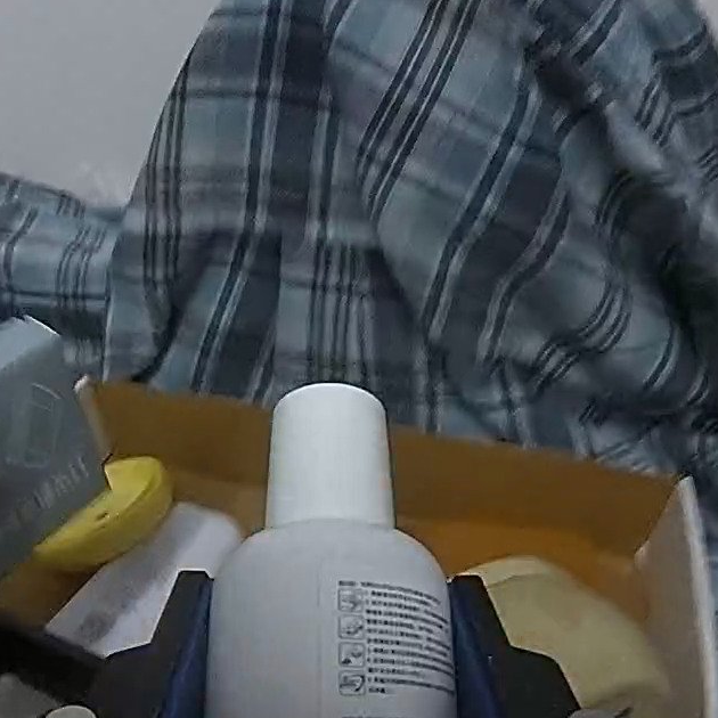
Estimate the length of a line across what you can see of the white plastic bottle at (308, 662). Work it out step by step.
Real size ≈ 3.5 cm
Edges: (208, 665), (452, 659)
Apparent size = sqrt((452 - 208)^2 + (665 - 659)^2) = 244 px
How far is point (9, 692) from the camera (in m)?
0.17
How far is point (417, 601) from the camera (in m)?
0.10
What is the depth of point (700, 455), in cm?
25.8
